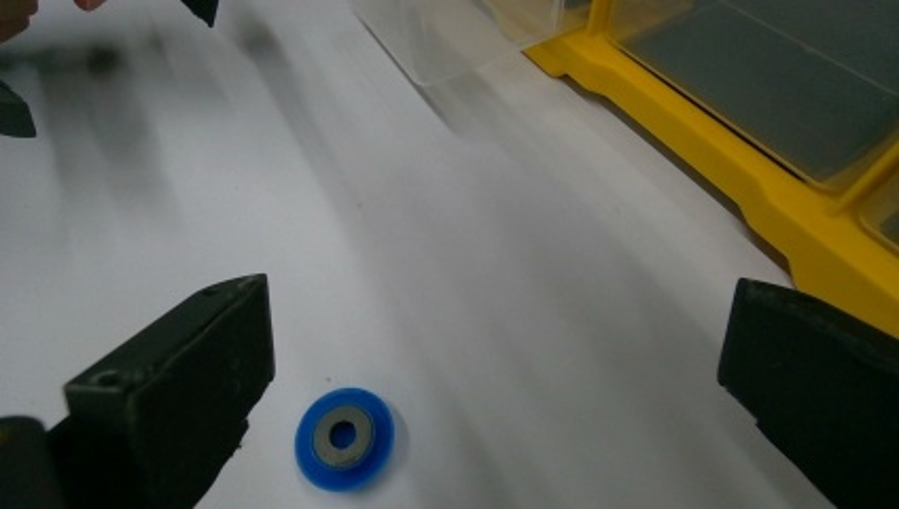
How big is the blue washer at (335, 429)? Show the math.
Physical size ≈ 2.8 cm
Endpoints: (312, 406), (378, 472)
Size in pixels = √((378 − 312)² + (472 − 406)²) = 93 px
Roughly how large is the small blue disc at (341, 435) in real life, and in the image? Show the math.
Physical size ≈ 2.8 cm
Endpoints: (312, 406), (378, 472)
Size in pixels = √((378 − 312)² + (472 − 406)²) = 93 px
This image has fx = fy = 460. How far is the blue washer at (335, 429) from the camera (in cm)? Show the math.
Distance from the camera = focal length × physical size / size in pixels = 460 × 2.8 / 93 = 13.8 cm
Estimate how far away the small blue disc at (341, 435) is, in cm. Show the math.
Distance from the camera = focal length × physical size / size in pixels = 460 × 2.8 / 93 = 13.8 cm
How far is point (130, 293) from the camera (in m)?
0.18
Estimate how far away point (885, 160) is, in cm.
13.0
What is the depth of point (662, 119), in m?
0.19
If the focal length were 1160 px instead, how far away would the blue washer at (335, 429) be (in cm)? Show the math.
Distance from the camera = focal length × physical size / size in pixels = 1160 × 2.8 / 93 = 34.9 cm
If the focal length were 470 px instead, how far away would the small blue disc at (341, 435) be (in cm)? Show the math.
Distance from the camera = focal length × physical size / size in pixels = 470 × 2.8 / 93 = 14.2 cm
